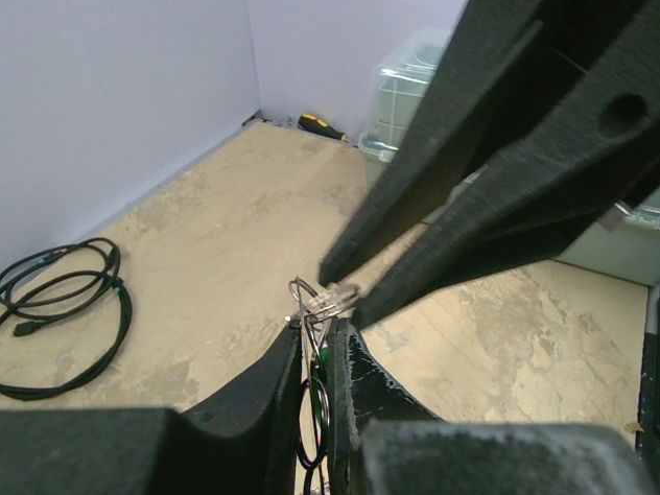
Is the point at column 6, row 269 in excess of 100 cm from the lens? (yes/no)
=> no
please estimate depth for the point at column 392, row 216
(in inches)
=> roughly 4.7 in
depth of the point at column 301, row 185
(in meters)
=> roughly 0.733 m
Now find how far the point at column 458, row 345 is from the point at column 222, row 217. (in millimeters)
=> roughly 386 mm
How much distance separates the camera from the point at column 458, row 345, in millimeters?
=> roughly 496 mm
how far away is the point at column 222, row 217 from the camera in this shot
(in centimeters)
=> roughly 67.8 cm
